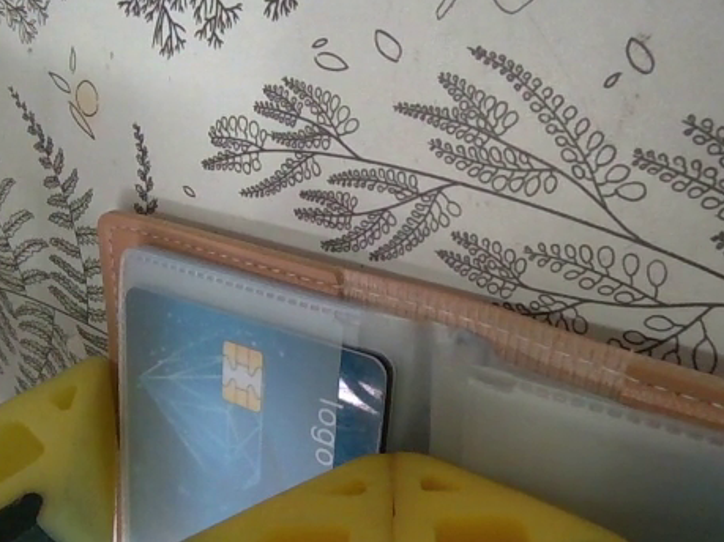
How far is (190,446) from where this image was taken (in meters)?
0.12

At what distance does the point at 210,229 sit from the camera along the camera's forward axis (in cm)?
11.5

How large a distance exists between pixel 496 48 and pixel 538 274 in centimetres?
3.1

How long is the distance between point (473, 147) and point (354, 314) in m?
0.03

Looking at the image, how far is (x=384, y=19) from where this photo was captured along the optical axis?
0.09m

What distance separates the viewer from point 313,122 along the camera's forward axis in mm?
98

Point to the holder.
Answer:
(538, 348)

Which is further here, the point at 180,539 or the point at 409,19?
the point at 180,539

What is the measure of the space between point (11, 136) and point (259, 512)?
0.12m

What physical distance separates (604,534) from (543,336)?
2.6 cm

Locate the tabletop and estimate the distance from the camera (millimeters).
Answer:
(507, 63), 79 millimeters

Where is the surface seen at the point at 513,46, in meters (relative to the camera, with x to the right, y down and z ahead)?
(0.020, -0.029, 0.078)

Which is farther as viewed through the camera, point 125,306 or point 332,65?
point 125,306

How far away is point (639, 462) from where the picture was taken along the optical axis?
78 millimetres

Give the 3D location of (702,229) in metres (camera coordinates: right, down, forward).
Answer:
(0.040, -0.005, 0.071)

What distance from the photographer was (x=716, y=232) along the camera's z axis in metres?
0.07

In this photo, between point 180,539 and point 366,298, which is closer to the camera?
point 366,298

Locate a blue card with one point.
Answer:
(215, 396)

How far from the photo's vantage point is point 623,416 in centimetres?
7.7

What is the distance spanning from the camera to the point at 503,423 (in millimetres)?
87
